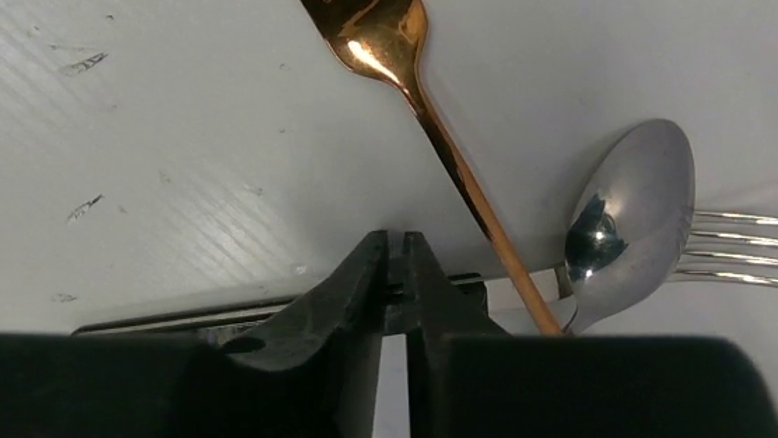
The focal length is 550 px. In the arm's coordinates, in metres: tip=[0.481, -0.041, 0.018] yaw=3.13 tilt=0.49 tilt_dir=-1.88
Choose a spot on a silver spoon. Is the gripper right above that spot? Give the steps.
Silver spoon: pixel (631, 224)
Where the gripper would land: (392, 237)
Offset right in the image ≈ 0.067 m
Offset up in the image ≈ 0.002 m
Image right, in the arm's axes = (cos(yaw), sin(yaw)) = (cos(3.13), sin(3.13)) = (-1.000, 0.012)
Image up, in the arm's axes = (-sin(yaw), cos(yaw)) = (-0.012, -1.000)
Move = offset right × image right + offset up × image up = 0.067 × (-1.000, 0.012) + 0.002 × (-0.012, -1.000) = (-0.067, -0.001) m
Goal = tip + move = (0.481, -0.041) + (-0.067, -0.001) = (0.414, -0.042) m
Distance to move = √((-0.067)² + (-0.001)²) = 0.067 m
Lined up (within 0.02 m)? 0.067 ≥ 0.02, so no
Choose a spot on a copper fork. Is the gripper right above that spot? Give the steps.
Copper fork: pixel (372, 18)
Where the gripper would land: (392, 237)
Offset right in the image ≈ -0.004 m
Offset up in the image ≈ 0.060 m
Image right, in the arm's axes = (cos(yaw), sin(yaw)) = (cos(3.13), sin(3.13)) = (-1.000, 0.012)
Image up, in the arm's axes = (-sin(yaw), cos(yaw)) = (-0.012, -1.000)
Move = offset right × image right + offset up × image up = -0.004 × (-1.000, 0.012) + 0.060 × (-0.012, -1.000) = (0.003, -0.060) m
Goal = tip + move = (0.481, -0.041) + (0.003, -0.060) = (0.484, -0.101) m
Distance to move = √(0.003² + (-0.060)²) = 0.060 m
Lined up (within 0.02 m)? 0.060 ≥ 0.02, so no
